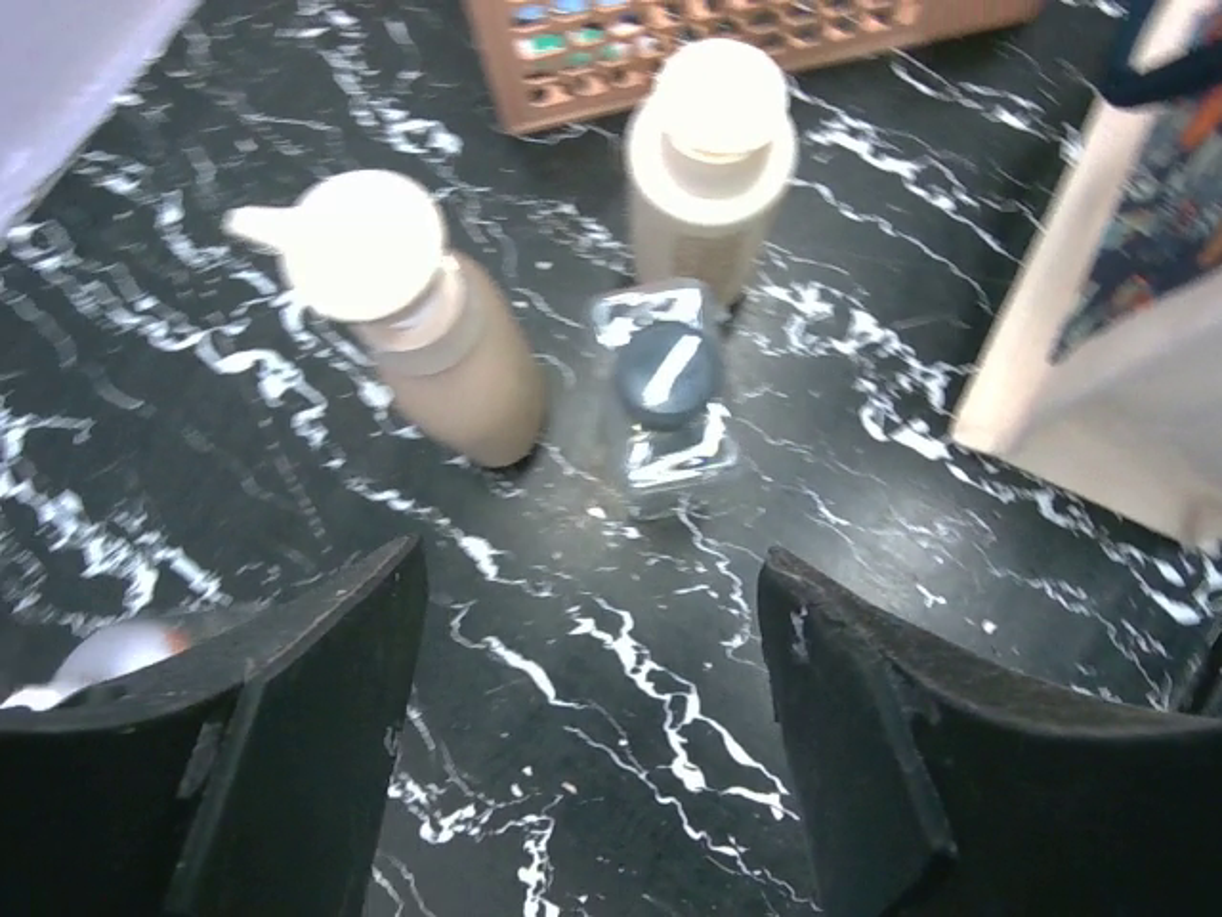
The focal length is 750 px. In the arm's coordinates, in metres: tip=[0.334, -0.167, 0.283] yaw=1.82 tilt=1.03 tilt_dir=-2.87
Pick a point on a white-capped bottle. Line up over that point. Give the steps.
White-capped bottle: at (711, 153)
Going straight down, the gripper lands at: (610, 573)
Offset right in the image ≈ 0.039 m
Offset up in the image ≈ 0.152 m
Image right, in the arm's axes = (cos(yaw), sin(yaw)) = (cos(1.82), sin(1.82)) = (-0.247, 0.969)
Image up, in the arm's axes = (-sin(yaw), cos(yaw)) = (-0.969, -0.247)
Move = offset right * image right + offset up * image up = 0.039 * (-0.247, 0.969) + 0.152 * (-0.969, -0.247) = (-0.157, 0.000) m
New position = tip + move = (0.334, -0.167) + (-0.157, 0.000) = (0.177, -0.167) m
Length of the move = sqrt((-0.157)^2 + 0.000^2) = 0.157 m
Lined up before moving (within 0.02 m)? 0.157 >= 0.02, so no
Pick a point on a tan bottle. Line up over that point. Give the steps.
Tan bottle: at (367, 258)
Going straight down, the gripper lands at: (610, 573)
Offset right in the image ≈ -0.070 m
Offset up in the image ≈ 0.090 m
Image right, in the arm's axes = (cos(yaw), sin(yaw)) = (cos(1.82), sin(1.82)) = (-0.247, 0.969)
Image up, in the arm's axes = (-sin(yaw), cos(yaw)) = (-0.969, -0.247)
Move = offset right * image right + offset up * image up = -0.070 * (-0.247, 0.969) + 0.090 * (-0.969, -0.247) = (-0.070, -0.090) m
New position = tip + move = (0.334, -0.167) + (-0.070, -0.090) = (0.264, -0.257) m
Length of the move = sqrt((-0.070)^2 + (-0.090)^2) = 0.114 m
Lined up before moving (within 0.02 m)? 0.114 >= 0.02, so no
